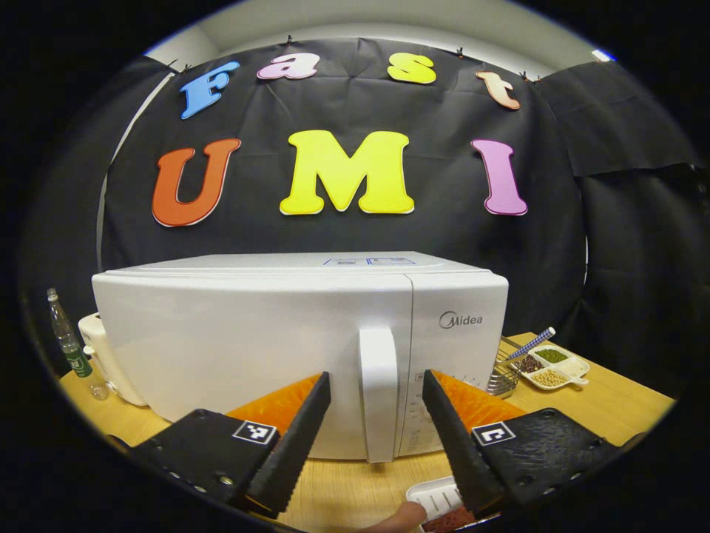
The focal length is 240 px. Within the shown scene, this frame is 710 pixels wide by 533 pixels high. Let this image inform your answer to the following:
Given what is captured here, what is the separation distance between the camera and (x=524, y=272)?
1.847 feet

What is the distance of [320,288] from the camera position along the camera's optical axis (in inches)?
5.43

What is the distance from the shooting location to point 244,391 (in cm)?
14.1

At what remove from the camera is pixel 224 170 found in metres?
0.531

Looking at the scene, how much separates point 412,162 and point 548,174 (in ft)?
1.639

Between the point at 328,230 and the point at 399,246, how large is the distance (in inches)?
7.11

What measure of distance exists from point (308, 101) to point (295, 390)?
78.2 cm

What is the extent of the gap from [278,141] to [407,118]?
38.0cm

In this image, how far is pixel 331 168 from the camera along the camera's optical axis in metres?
0.561

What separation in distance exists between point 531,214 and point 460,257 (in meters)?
0.304

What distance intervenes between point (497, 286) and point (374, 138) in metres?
0.601

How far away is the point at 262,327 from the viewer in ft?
0.454

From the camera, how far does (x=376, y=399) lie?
0.125 metres

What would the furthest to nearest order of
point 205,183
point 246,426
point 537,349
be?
point 205,183 > point 537,349 > point 246,426

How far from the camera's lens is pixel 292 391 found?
0.369 ft

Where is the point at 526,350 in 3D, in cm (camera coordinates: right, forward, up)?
(22.7, 23.6, -12.9)

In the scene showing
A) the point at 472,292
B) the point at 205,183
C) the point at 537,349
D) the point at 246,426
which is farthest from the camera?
the point at 205,183

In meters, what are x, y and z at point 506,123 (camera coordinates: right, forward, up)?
(0.497, 0.542, 0.569)

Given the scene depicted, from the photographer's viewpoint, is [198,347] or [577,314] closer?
[198,347]

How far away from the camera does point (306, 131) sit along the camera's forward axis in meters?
0.551

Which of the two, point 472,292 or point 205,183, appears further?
point 205,183

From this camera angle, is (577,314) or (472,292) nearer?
(472,292)

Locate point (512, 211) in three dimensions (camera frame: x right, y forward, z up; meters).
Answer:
(0.442, 0.545, 0.182)
